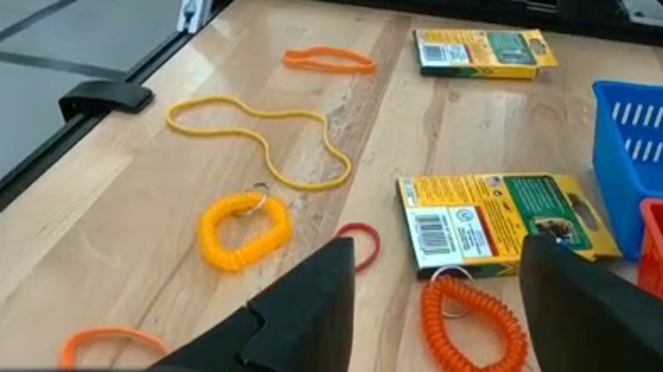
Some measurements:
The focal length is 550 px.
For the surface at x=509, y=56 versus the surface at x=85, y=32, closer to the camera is the surface at x=509, y=56.
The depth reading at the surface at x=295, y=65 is 46.0 centimetres.
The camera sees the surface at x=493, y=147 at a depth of 37.2 centimetres.
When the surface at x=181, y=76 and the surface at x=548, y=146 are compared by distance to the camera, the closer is the surface at x=548, y=146.
